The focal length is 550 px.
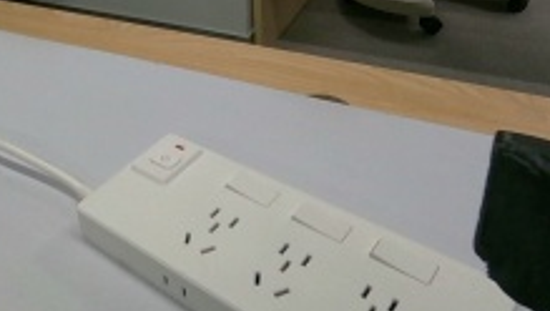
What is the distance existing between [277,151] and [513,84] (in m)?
1.45

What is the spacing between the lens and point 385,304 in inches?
10.32

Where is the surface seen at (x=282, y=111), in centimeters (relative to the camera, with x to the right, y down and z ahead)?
(0.4, -3.4, 41.9)

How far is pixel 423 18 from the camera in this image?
1.87 m

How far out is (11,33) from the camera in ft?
1.71

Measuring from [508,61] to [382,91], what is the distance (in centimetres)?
142.3

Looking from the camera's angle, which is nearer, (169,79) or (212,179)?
(212,179)

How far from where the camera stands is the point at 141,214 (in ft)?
0.98

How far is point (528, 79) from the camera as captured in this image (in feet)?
5.49

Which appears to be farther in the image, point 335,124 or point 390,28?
point 390,28

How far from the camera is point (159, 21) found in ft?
5.71

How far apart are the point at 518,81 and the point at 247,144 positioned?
1.47m

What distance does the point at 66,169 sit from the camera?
14.25 inches

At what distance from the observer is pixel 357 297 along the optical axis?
0.867ft

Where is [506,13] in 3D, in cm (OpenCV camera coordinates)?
(77.6, -49.1, 200.2)

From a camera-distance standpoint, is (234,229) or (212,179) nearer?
(234,229)

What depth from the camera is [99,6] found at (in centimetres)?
178.7

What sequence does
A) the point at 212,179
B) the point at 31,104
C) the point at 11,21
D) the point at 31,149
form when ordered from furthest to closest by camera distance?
the point at 11,21 → the point at 31,104 → the point at 31,149 → the point at 212,179

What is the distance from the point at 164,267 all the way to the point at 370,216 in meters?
0.13

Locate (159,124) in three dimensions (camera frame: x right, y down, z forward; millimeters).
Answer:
(-88, -24, 405)

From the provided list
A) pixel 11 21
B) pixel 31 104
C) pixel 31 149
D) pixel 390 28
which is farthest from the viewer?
pixel 390 28

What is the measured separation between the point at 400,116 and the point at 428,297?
0.698ft

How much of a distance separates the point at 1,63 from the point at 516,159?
488mm
